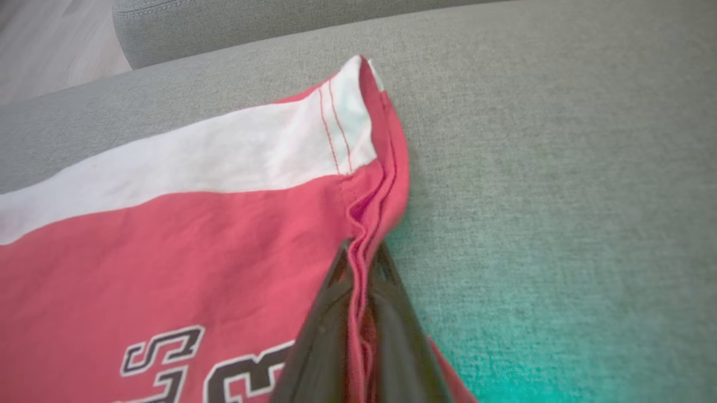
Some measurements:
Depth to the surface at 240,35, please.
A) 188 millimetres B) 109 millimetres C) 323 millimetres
C
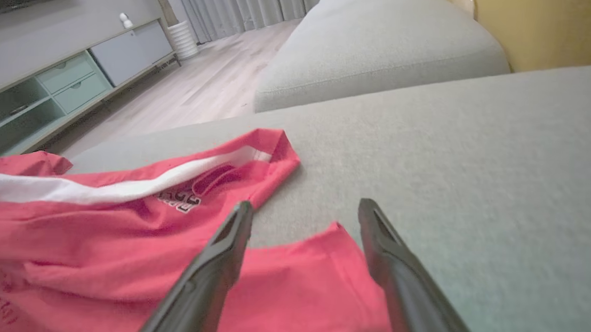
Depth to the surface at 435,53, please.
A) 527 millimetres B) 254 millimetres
A
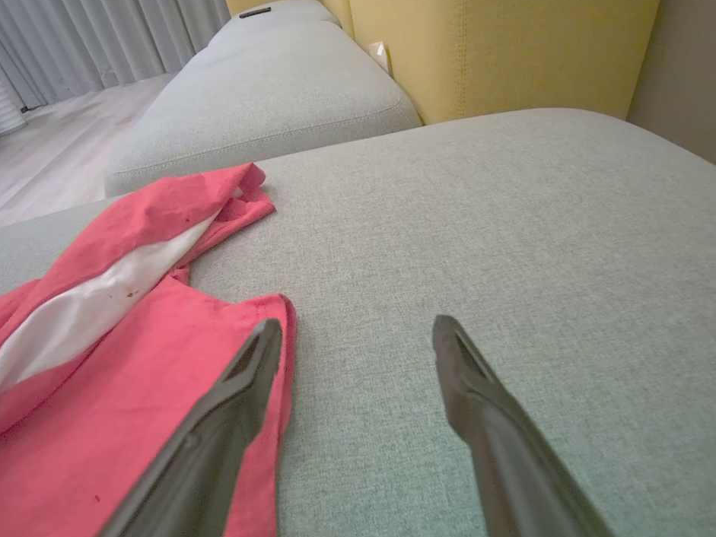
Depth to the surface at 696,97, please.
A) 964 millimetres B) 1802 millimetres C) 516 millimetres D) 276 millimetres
C
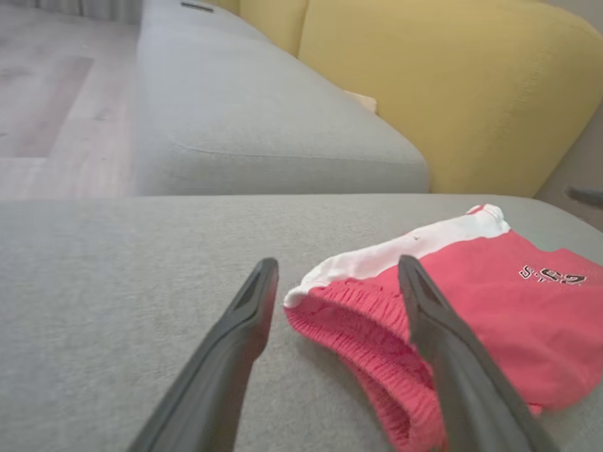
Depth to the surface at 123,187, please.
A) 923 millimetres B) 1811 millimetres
A
